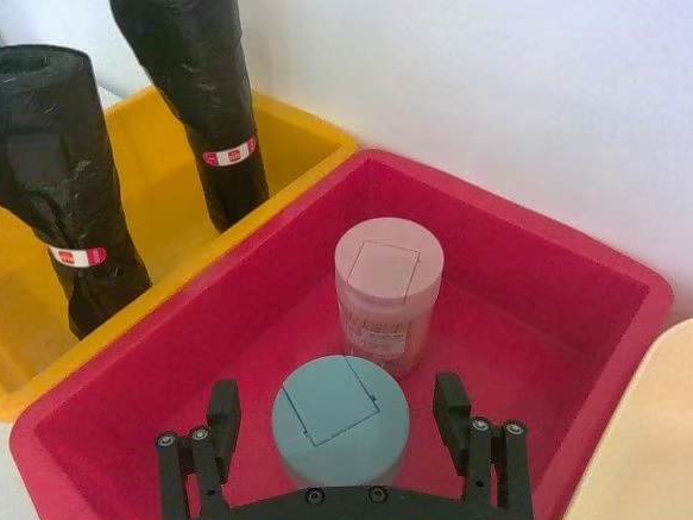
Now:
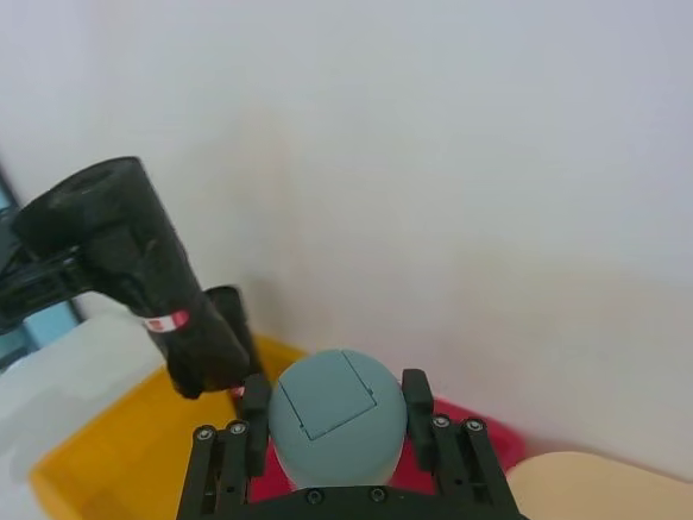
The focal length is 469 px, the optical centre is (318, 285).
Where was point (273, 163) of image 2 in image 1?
out of view
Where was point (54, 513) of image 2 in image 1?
out of view
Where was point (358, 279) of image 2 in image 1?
out of view
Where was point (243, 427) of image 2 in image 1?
on the gripper
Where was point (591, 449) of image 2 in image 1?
out of view
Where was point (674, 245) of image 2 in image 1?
out of view
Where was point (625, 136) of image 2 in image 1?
out of view
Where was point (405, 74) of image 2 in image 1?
out of view
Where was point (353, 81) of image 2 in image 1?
out of view
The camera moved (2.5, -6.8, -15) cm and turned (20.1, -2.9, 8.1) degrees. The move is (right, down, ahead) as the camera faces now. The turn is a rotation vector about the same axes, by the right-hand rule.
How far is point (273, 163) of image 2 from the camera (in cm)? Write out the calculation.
Same point in image 1: out of view, so can't triangulate
Estimated depth ≈ 36.9 cm
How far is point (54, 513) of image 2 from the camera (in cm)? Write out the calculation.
Same point in image 1: out of view, so can't triangulate
Estimated depth ≈ 36.9 cm
